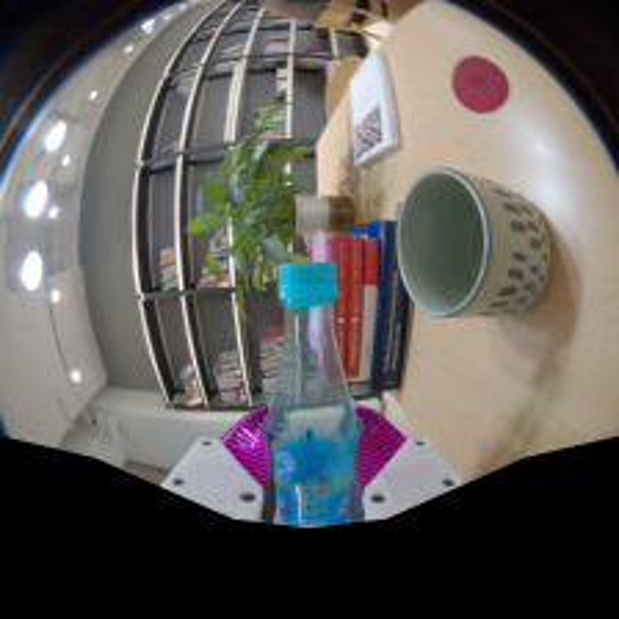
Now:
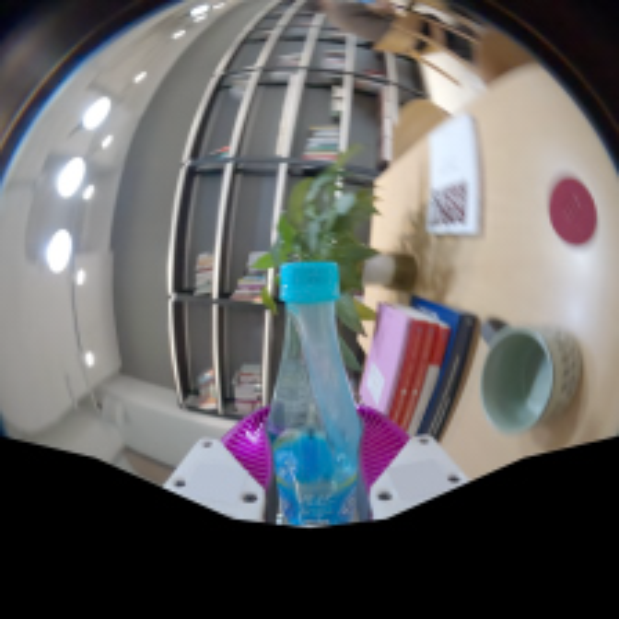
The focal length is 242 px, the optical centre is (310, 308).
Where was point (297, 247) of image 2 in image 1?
[227, 206]
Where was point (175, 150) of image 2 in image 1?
[129, 155]
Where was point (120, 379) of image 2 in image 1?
[109, 393]
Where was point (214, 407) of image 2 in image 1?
[200, 402]
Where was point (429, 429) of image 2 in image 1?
[385, 367]
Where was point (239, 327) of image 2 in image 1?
[210, 316]
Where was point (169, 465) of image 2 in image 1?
[166, 469]
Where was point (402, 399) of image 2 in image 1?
[341, 330]
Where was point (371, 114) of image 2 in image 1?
[317, 89]
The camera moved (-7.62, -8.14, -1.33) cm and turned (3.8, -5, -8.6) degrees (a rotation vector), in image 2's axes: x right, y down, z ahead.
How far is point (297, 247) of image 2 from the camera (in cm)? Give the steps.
Match in image 1: (227, 206)
Lens distortion: too large to triangulate
Estimated depth ≈ 52.0 cm
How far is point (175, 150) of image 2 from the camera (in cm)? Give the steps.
Match in image 1: (129, 155)
Lens distortion: too large to triangulate
Estimated depth ≈ 165.5 cm
